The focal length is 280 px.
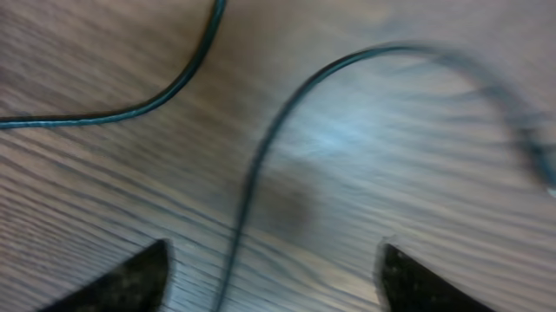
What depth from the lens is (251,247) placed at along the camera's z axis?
0.472 ft

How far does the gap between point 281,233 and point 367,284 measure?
0.056 meters

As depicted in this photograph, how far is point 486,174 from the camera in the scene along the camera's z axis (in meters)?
0.149

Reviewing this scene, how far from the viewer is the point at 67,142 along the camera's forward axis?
0.130m

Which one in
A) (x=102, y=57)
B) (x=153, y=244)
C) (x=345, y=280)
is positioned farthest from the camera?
(x=345, y=280)

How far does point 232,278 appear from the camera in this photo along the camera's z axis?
0.145 m

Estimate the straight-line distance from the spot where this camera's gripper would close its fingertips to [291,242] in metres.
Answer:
0.051

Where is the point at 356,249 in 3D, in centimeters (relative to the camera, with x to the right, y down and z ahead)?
(4.1, 4.9, 14.8)

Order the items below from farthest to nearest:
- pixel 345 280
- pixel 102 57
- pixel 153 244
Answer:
pixel 345 280 > pixel 102 57 > pixel 153 244

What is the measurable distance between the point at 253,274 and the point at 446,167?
0.376 feet

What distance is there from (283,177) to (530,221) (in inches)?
5.50

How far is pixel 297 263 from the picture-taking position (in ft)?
0.482

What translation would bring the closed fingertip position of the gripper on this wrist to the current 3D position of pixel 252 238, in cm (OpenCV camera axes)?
(-1.3, 0.8, 4.8)

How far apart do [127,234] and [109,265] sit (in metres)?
0.019

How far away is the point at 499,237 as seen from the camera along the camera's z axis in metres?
0.154

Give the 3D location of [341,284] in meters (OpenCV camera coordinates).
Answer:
(0.034, 0.069, 0.151)

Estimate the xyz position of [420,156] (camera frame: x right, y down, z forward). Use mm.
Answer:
(72, 0, 144)

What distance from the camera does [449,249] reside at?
6.01 inches

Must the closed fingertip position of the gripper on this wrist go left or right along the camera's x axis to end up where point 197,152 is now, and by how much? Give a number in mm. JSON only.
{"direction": "left", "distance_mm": 38}

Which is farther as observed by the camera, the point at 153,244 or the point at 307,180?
the point at 307,180

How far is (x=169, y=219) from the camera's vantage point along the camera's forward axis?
139mm

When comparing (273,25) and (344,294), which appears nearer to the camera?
(273,25)

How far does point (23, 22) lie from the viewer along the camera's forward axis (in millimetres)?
122

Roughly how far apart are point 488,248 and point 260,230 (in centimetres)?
12.7

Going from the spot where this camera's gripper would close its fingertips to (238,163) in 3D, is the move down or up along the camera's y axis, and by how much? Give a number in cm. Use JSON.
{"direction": "up", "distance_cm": 3.0}

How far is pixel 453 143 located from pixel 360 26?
76mm
